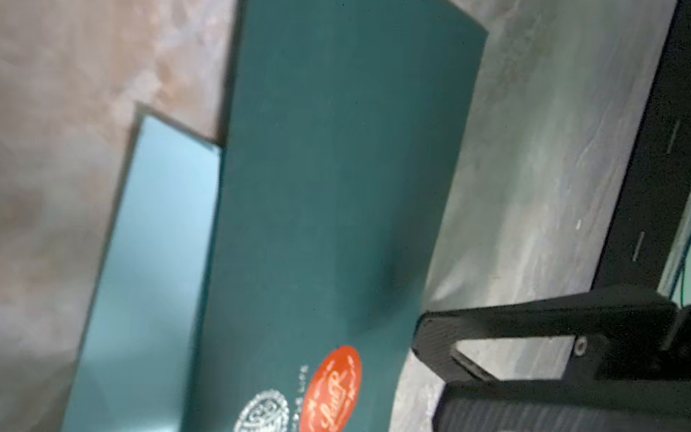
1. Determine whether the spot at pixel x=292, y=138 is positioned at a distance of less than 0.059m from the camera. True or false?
false
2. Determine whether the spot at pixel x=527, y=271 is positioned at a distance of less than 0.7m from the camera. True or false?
true
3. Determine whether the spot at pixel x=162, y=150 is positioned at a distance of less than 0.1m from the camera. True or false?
true
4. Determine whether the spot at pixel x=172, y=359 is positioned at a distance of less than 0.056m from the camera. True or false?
false
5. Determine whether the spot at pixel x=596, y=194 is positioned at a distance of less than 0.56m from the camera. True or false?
true
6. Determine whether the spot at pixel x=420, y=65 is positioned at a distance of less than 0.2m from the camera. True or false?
true
